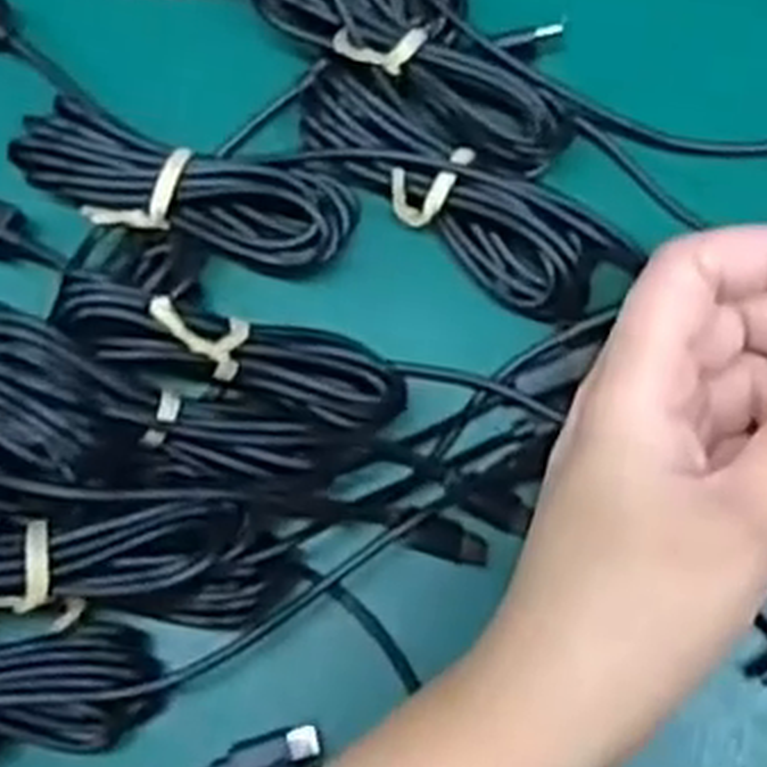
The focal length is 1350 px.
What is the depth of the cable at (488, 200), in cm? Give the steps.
Edge pixels: (301, 110), (619, 302)
Actual size: about 10.0 cm
Size in pixels = sqrt((619 - 301)^2 + (302 - 110)^2) = 371 px
Distance = focal length * actual size / size in pixels = 1350 * 10.0 / 371 = 36.4 cm
